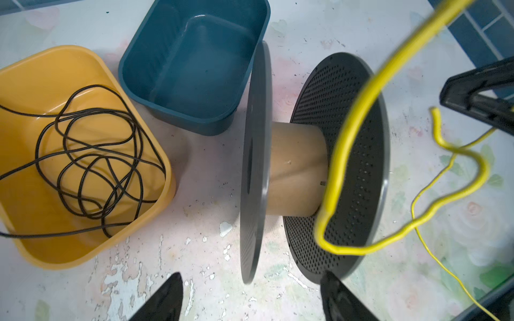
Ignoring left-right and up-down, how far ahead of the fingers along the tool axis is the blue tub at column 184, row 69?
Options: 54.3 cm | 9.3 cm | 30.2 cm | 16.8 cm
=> 30.2 cm
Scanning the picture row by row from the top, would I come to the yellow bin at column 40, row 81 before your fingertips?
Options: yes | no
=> yes
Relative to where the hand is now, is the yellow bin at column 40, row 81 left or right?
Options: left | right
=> left
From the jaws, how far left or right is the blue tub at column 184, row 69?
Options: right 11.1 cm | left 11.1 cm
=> left 11.1 cm
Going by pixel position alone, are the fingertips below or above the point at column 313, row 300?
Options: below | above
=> above
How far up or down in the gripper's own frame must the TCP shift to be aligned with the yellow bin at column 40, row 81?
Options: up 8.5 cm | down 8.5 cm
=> up 8.5 cm
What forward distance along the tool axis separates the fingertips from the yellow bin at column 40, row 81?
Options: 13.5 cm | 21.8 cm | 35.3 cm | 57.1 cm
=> 21.8 cm
